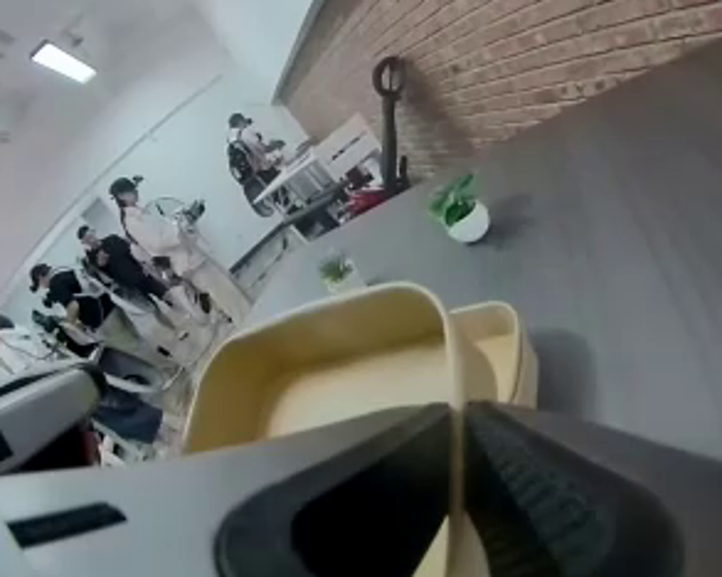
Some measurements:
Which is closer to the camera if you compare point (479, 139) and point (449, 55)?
point (449, 55)
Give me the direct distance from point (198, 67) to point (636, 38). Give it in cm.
512.3 cm
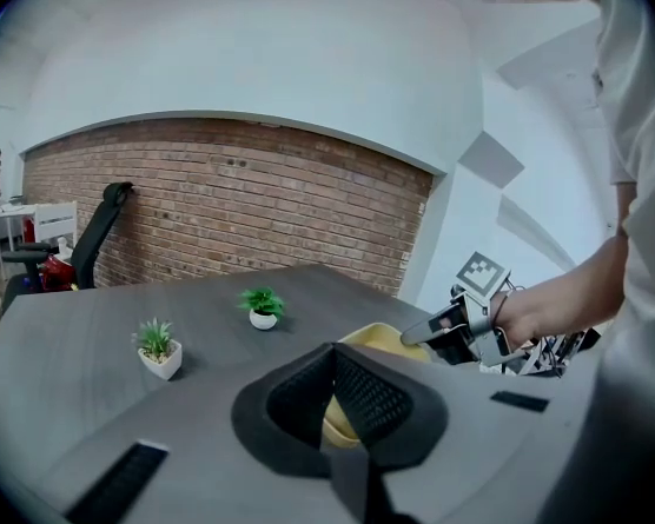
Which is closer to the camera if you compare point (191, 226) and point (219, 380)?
point (219, 380)
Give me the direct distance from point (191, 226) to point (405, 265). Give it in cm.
131.5 cm
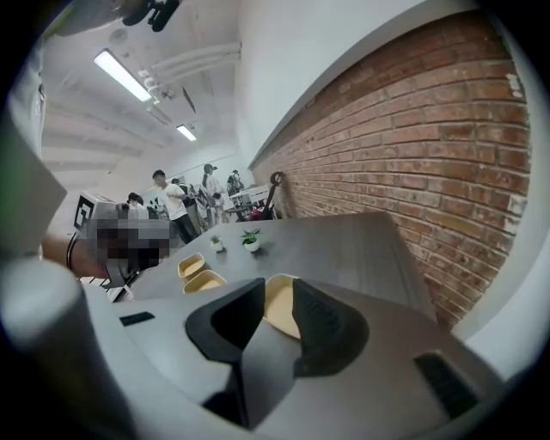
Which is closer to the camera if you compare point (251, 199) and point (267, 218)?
point (267, 218)
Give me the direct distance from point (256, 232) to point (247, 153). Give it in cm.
322.1 cm
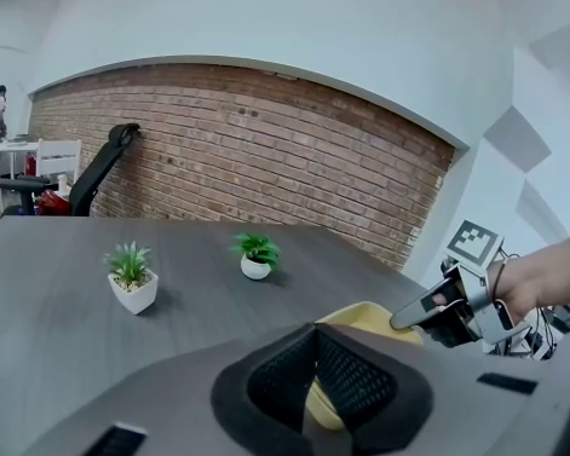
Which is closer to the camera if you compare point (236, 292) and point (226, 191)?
point (236, 292)
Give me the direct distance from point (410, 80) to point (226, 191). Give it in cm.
106.8 cm
